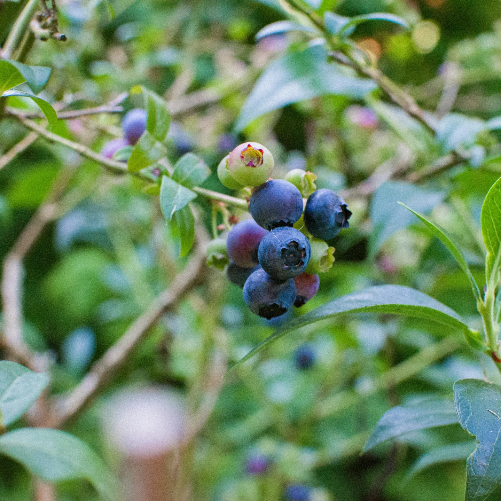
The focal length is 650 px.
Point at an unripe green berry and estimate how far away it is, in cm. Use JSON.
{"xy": [250, 164], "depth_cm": 16.4}
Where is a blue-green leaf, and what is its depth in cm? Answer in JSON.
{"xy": [372, 306], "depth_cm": 16.3}
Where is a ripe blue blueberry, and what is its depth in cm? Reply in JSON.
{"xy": [276, 203], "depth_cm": 16.1}
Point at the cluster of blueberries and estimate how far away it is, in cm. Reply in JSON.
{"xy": [277, 232], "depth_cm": 15.8}
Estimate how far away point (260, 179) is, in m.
0.165
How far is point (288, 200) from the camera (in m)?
0.162
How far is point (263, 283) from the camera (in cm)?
16.6
